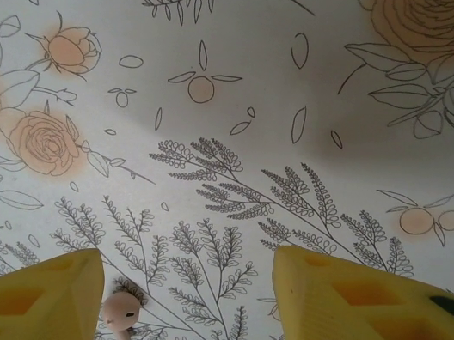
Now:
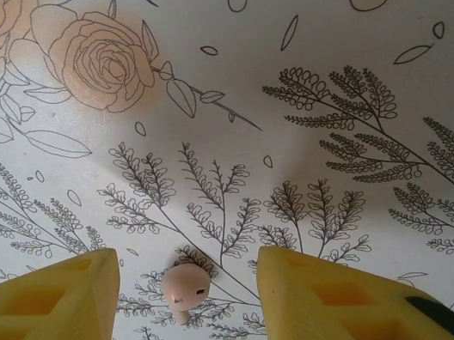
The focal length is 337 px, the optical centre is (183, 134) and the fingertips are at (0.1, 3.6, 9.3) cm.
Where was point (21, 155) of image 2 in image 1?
out of view
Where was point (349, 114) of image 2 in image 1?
[211, 170]
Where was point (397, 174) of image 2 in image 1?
[257, 212]
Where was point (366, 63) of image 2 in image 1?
[212, 134]
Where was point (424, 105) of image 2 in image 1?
[258, 161]
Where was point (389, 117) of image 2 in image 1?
[238, 170]
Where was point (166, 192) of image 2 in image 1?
[98, 233]
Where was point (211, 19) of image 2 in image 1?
[108, 112]
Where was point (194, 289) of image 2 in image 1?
[124, 312]
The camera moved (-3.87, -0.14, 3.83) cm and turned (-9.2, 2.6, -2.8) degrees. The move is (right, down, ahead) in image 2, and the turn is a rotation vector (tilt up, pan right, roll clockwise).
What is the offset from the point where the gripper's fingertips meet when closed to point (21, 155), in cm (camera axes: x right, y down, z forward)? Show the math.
Match in image 1: out of view, so can't triangulate
Depth by eye ≈ 10.7 cm
Right of the camera = (x - centre x) · depth / focal length = (21 - 183) · 10.7 / 337 = -5.1 cm
Down from the camera = (y - centre y) · depth / focal length = (155 - 134) · 10.7 / 337 = 0.7 cm
Offset = (right, down, depth) - fingertips = (-5.1, 0.7, 10.7) - (0.1, 3.6, 9.3) = (-5.2, -2.9, 1.4) cm
Between the fingers? no
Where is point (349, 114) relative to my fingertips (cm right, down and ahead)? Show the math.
Match in image 1: (211, 170)
Lens distortion: small
Corrected for the turn = (211, 170) rotated by (9.2, -2.6, 2.8) degrees = (195, 117)
Shift in x = 195 - 349 = -154 px
Pixels from centre = 195 - 183 = 12 px
Depth = (focal length · move right - pixels from centre · move ahead) / shift = (337 · (-3.87) - 12 · 3.83) / (-154) = (-1304.19 - 45.96) / (-154) = -1350.15 / (-154) = 8.8 cm
Right of the camera = (x - centre x) · depth / focal length = (349 - 183) · 8.8 / 337 = 4.3 cm
Down from the camera = (y - centre y) · depth / focal length = (114 - 134) · 8.8 / 337 = -0.5 cm
Offset = (right, down, depth) - fingertips = (4.3, -0.5, 8.8) - (0.1, 3.6, 9.3) = (4.2, -4.1, -0.5) cm
Between the fingers? no
